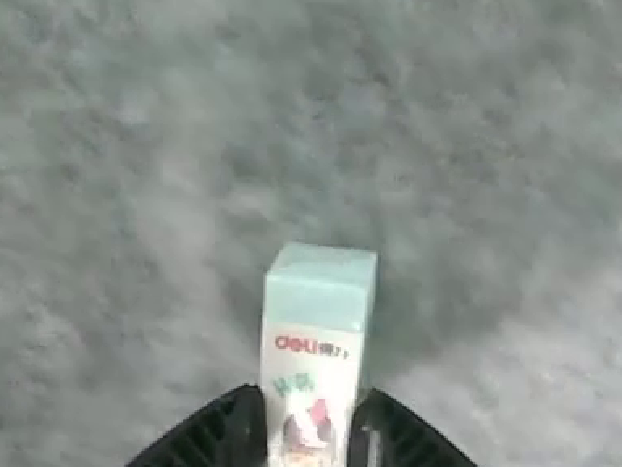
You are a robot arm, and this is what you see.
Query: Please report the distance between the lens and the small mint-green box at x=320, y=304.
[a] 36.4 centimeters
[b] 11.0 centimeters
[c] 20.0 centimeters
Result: b
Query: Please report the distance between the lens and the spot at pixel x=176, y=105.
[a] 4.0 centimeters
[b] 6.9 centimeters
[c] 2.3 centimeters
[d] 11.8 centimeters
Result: d
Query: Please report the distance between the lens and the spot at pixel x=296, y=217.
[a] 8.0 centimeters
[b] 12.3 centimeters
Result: b
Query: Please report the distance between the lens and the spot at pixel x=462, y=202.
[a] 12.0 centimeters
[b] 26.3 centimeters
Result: a
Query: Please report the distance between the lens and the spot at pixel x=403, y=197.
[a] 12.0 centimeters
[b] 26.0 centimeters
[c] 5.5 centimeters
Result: a
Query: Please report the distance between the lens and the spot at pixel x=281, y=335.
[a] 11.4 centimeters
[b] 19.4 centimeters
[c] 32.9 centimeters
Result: a
